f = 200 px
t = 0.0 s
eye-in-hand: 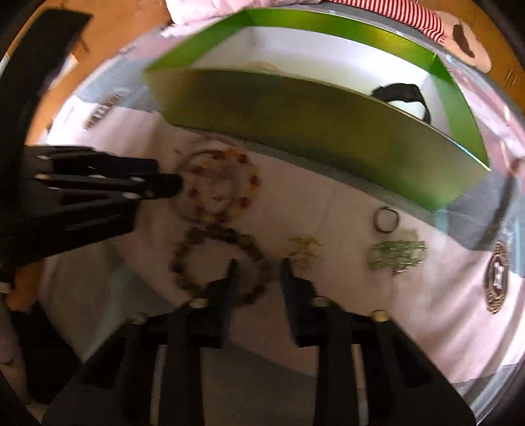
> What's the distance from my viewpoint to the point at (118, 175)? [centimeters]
13.1 centimeters
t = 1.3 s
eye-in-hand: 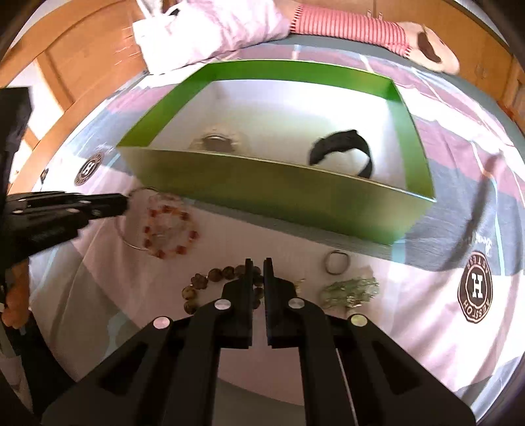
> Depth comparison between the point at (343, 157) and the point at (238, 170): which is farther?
the point at (343, 157)
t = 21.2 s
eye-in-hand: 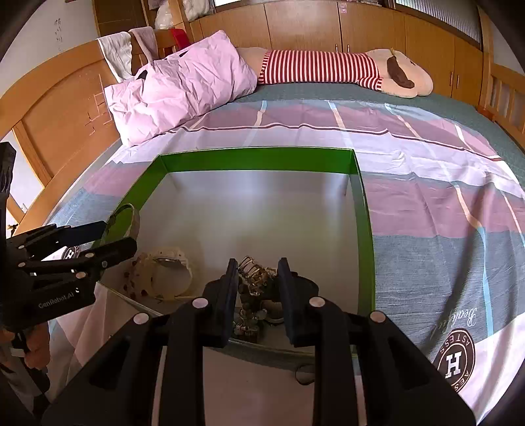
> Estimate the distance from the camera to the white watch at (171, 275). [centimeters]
21.7 centimeters
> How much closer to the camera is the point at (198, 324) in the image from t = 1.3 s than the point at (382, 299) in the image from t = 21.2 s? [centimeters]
9.4 centimeters
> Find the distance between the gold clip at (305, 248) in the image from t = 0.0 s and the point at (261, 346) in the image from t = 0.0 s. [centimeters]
7.1 centimeters
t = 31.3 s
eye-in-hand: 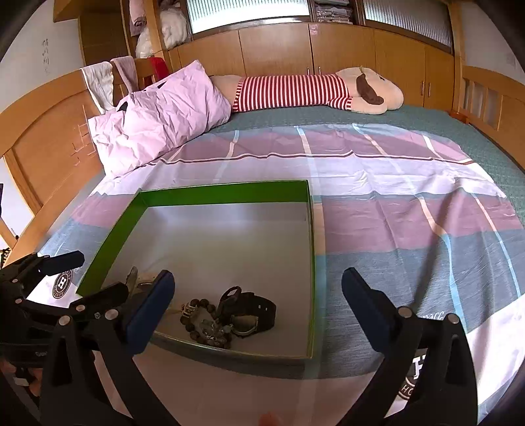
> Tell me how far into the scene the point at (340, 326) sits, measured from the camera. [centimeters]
17.8 centimeters
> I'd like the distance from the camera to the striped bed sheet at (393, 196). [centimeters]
30.6 centimeters
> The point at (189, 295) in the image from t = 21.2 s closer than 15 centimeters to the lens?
nope
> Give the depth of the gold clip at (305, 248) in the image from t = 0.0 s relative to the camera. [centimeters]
13.0 centimeters
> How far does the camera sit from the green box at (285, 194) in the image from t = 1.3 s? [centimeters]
14.1 centimeters
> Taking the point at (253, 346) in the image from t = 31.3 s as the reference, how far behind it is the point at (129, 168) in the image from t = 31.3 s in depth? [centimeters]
37.9 centimeters
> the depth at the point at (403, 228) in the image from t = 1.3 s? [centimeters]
12.5 centimeters
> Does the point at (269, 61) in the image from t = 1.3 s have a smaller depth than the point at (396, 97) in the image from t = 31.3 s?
yep
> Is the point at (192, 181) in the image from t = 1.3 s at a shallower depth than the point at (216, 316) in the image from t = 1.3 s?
nope
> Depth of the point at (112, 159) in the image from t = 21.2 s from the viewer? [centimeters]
50.3 centimeters
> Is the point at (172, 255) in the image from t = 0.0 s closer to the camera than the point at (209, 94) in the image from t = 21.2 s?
yep
